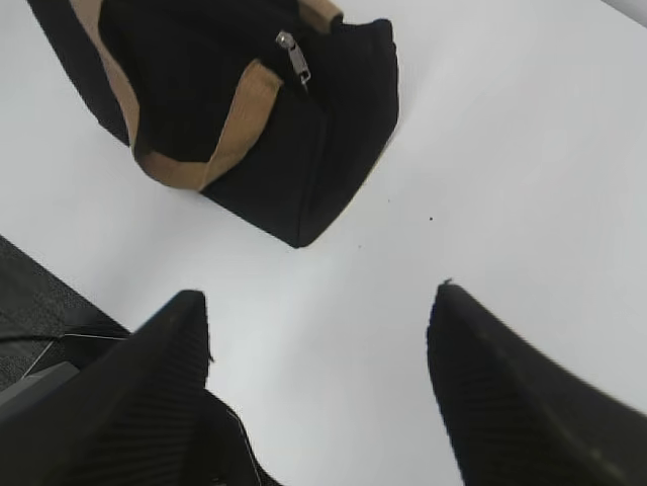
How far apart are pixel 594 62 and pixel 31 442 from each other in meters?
0.56

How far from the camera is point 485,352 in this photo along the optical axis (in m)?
0.09

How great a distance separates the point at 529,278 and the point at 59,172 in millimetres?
444

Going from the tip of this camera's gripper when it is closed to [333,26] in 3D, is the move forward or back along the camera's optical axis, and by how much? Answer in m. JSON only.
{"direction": "forward", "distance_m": 0.189}

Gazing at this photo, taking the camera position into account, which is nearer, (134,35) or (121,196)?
(134,35)

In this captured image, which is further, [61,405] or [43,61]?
[43,61]

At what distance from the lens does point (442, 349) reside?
11.2 centimetres

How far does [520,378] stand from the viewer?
0.08 metres

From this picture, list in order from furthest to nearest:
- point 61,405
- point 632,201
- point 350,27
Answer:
point 632,201
point 350,27
point 61,405

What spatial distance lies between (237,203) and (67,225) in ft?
0.54

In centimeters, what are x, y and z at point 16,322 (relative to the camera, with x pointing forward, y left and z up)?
(105.6, 65.2, -20.6)

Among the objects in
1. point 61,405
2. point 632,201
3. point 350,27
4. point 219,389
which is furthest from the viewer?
point 632,201

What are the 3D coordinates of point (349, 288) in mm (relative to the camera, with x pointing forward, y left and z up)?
(446, -21, -57)

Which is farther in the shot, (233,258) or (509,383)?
(233,258)

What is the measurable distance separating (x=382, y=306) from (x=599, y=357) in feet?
0.63

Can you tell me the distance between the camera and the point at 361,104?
1.120 feet

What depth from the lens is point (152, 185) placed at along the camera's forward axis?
466 millimetres

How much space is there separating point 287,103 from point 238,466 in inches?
11.66

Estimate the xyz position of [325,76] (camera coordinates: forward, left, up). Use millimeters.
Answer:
(318, 0, 95)

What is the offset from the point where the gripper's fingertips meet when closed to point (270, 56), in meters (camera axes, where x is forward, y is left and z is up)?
(0.182, 0.033, 0.128)

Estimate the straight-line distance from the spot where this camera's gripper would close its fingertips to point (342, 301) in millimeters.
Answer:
325

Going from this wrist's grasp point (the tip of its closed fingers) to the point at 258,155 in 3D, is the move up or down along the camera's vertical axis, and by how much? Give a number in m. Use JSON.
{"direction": "up", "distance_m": 0.073}

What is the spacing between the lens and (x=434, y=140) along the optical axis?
47.8 centimetres

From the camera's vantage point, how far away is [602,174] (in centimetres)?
47.1

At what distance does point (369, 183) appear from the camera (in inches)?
18.44

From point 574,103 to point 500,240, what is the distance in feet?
0.52

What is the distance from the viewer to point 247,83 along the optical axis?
303 mm
